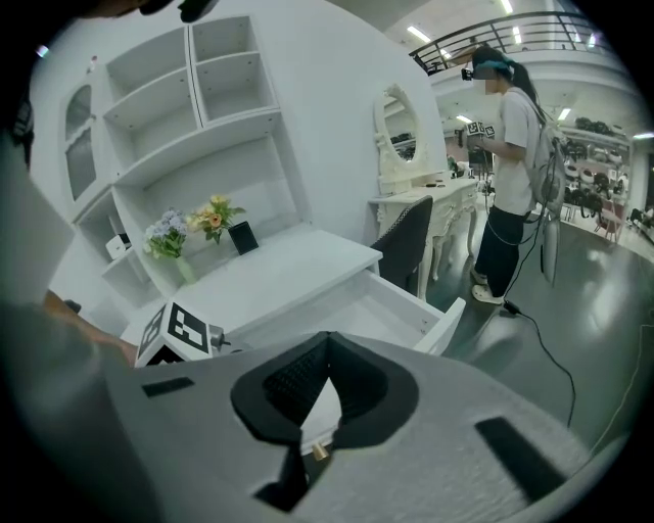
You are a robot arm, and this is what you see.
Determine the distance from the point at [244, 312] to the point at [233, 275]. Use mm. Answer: around 246 mm
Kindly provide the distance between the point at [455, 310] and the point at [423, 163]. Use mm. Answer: around 1458 mm
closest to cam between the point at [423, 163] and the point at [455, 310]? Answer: the point at [455, 310]
